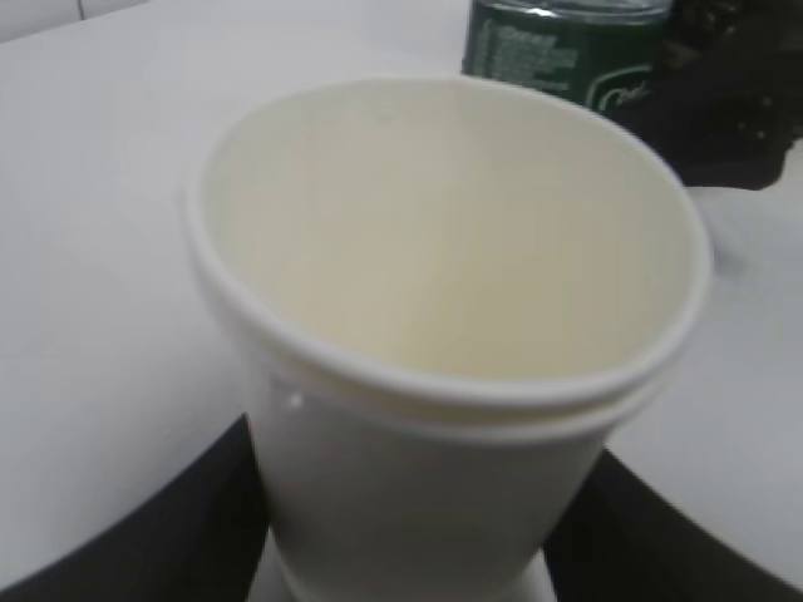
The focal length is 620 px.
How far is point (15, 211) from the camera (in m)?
0.202
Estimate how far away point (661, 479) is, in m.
0.134
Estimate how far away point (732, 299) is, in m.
0.188
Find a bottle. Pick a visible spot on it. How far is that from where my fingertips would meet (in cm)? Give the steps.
Where the fingertips would meet: pixel (413, 443), depth ≈ 12.0 cm
Bottle: pixel (586, 53), depth ≈ 16.0 cm
Ahead = object depth - fingertip depth = 16.0 - 12.0 = 4.0 cm
Right of the fingertips ≈ 4.5 cm
Down from the fingertips ≈ -9.0 cm
Distance = √(ahead² + right² + down²) = √(4.0² + 4.5² + (-9.0)²) = 10.8 cm
